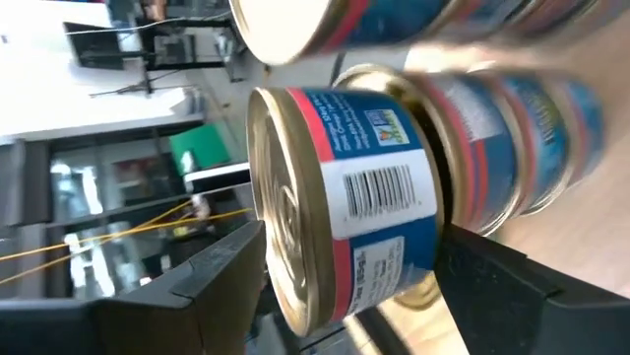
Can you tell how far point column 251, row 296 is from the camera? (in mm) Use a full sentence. The depth of point column 251, row 296 is 89 mm.
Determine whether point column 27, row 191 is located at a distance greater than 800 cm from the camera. No.
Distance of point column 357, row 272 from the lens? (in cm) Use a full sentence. The z-distance from the camera to point column 357, row 272 is 8.6 cm.
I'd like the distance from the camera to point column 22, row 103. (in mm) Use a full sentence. The camera sees point column 22, row 103 at a depth of 3589 mm.
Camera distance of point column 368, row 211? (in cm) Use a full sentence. From the viewpoint of this photo, point column 368, row 211 is 8.3 cm away.
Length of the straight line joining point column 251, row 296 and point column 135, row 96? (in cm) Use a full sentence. The Euclidean distance from point column 251, row 296 to point column 135, row 96 measures 474.6 cm.
